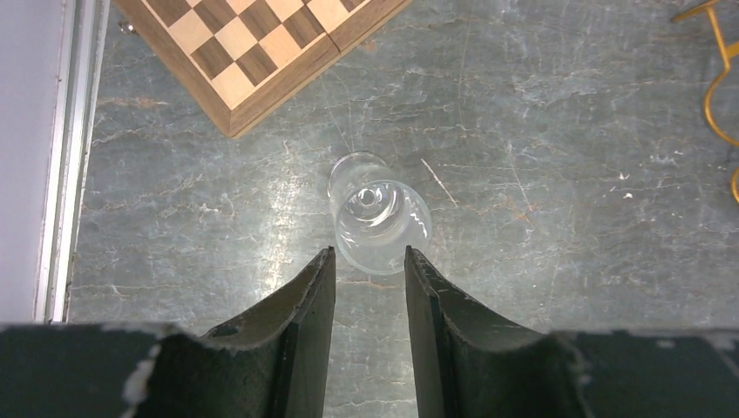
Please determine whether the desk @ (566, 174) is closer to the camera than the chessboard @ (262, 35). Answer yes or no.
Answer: No.
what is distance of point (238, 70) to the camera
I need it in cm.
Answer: About 36.8 centimeters.
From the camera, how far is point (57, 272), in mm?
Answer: About 418 millimeters.
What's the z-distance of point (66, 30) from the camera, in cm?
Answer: About 38.5 centimeters.
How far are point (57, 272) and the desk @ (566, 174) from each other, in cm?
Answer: About 58.9 centimeters.
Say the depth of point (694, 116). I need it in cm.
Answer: About 43.9 centimeters.
